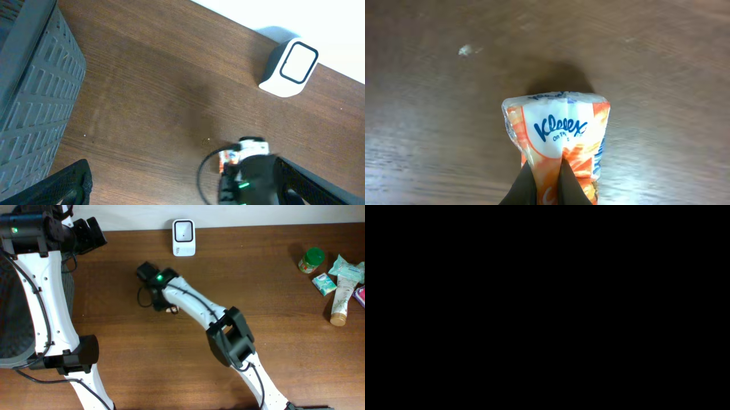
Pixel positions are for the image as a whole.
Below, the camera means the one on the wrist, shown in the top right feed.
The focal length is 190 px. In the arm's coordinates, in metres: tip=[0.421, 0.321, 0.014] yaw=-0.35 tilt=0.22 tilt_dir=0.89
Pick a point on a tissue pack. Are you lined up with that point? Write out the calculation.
Tissue pack: at (556, 128)
Spot straight below the gripper: (545, 169)
Offset right in the picture ≈ 0.003 m
Offset up in the picture ≈ 0.028 m
Picture right, in the arm's axes = (cos(yaw), sin(yaw)) = (cos(-0.35), sin(-0.35)) = (0.939, -0.343)
Picture up, in the arm's axes = (-sin(yaw), cos(yaw)) = (0.343, 0.939)
Move = offset right × picture right + offset up × picture up = 0.003 × (0.939, -0.343) + 0.028 × (0.343, 0.939) = (0.012, 0.025) m
Target = tip + move = (0.421, 0.321) + (0.012, 0.025) = (0.433, 0.346) m
Distance to move = √(0.012² + 0.025²) = 0.028 m
Lined up (within 0.02 m)? 0.028 ≥ 0.02, so no
